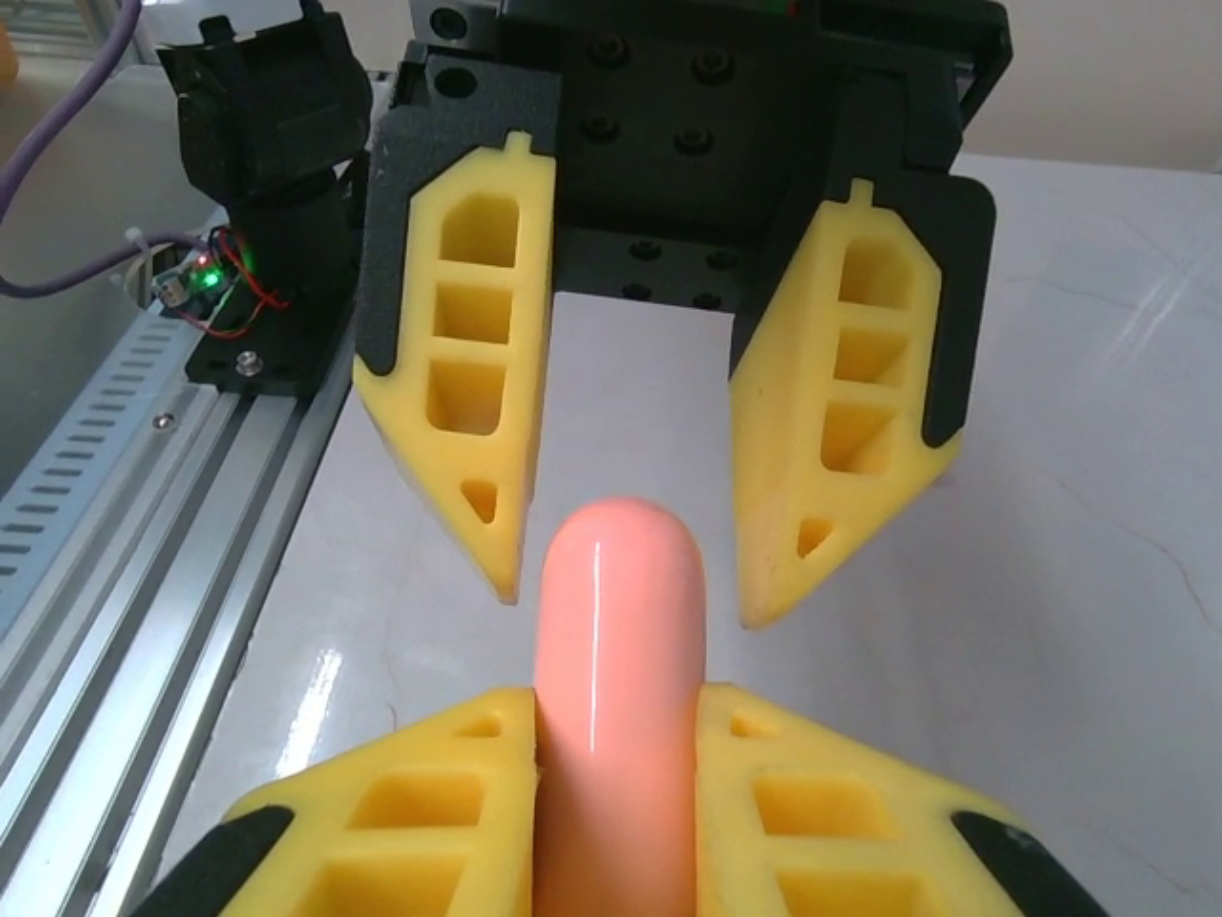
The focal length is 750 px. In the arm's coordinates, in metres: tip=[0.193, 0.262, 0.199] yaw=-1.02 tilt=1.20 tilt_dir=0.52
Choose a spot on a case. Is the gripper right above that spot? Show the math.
Case: pixel (613, 629)
Spot straight below the gripper: (617, 727)
Error right in the image ≈ -0.002 m
Error up in the image ≈ 0.005 m
Image right, in the arm's axes = (cos(yaw), sin(yaw)) = (cos(-1.02), sin(-1.02)) = (0.523, -0.852)
Image up, in the arm's axes = (-sin(yaw), cos(yaw)) = (0.852, 0.523)
Move = error right × image right + error up × image up = -0.002 × (0.523, -0.852) + 0.005 × (0.852, 0.523) = (0.003, 0.004) m
New position = tip + move = (0.193, 0.262) + (0.003, 0.004) = (0.196, 0.266) m
Distance to move = √(0.003² + 0.004²) = 0.005 m
Lined up (within 0.02 m)? 0.005 < 0.02, so yes
